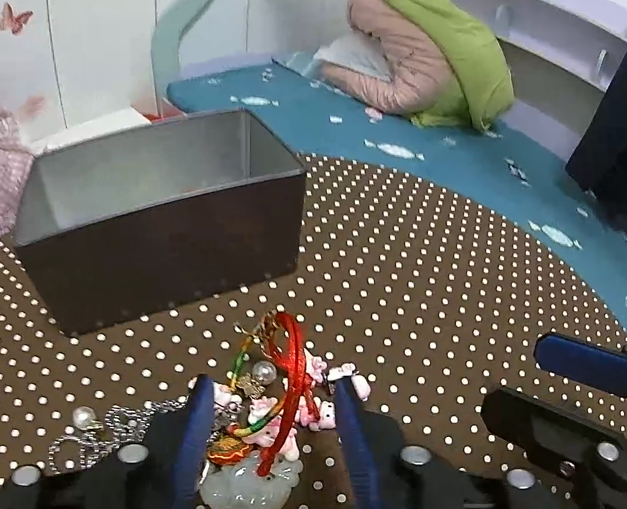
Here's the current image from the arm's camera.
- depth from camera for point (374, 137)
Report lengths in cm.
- It's roughly 104.5 cm from the lens.
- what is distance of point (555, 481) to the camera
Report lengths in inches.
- Point (555, 481) sits about 5.1 in away.
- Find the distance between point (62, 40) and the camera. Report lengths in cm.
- Looks like 87.9 cm.
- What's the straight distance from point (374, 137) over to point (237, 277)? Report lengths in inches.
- It's about 37.4 in.
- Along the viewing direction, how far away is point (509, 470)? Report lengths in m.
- Maybe 0.136 m.
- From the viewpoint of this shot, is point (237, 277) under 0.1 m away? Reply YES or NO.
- NO
